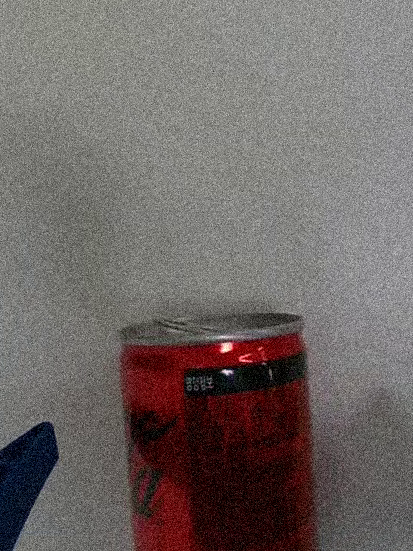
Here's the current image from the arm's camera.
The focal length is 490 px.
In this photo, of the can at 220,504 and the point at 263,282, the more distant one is the point at 263,282.
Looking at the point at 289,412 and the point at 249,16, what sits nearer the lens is the point at 289,412.
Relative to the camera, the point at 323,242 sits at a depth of 158 millimeters.
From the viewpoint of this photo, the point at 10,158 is 177 millimeters away.
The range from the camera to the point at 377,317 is 154 millimeters.
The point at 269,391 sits 117 millimeters from the camera.
